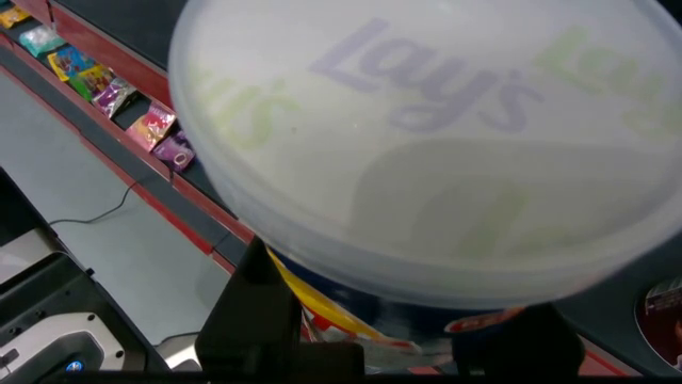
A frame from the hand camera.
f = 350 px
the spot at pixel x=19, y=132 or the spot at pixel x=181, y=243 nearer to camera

spot at pixel x=181, y=243

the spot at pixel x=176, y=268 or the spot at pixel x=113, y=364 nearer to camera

spot at pixel x=113, y=364

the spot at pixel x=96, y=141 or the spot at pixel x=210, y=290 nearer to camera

spot at pixel x=210, y=290

